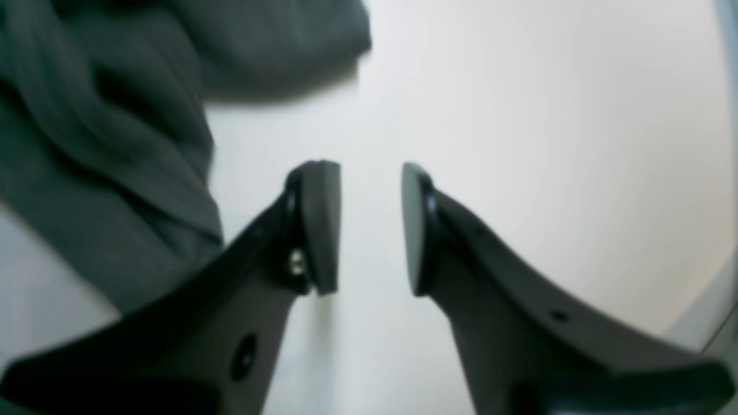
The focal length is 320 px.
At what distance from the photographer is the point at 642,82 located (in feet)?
0.833

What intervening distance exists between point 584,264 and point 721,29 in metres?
0.239

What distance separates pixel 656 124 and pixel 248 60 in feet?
1.077

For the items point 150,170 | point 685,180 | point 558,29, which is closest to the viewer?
point 150,170

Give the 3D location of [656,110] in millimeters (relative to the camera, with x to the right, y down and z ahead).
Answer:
(245, -83, 266)

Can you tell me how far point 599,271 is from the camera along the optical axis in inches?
11.30

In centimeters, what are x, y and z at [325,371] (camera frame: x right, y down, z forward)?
(-3.1, 11.3, 21.7)

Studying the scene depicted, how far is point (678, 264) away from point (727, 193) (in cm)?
9.2

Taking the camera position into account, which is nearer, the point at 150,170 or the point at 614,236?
the point at 150,170

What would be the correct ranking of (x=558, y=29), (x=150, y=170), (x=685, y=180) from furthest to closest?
(x=685, y=180) → (x=558, y=29) → (x=150, y=170)

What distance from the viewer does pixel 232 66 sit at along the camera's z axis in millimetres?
160

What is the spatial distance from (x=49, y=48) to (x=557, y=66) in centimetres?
28.7

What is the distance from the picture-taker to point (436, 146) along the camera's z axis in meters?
0.210

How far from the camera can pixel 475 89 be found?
0.209 metres

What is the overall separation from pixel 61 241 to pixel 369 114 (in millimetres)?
168

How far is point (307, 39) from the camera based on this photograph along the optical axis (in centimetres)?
16.6

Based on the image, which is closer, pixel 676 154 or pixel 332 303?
pixel 332 303

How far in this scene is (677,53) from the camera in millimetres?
259

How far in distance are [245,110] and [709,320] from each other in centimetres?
54.3

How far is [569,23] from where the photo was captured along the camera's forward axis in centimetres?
22.0

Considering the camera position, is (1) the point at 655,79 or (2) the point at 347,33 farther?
(1) the point at 655,79

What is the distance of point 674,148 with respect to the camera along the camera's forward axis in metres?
0.284

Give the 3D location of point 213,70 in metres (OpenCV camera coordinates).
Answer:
(-0.080, -0.070, 0.160)
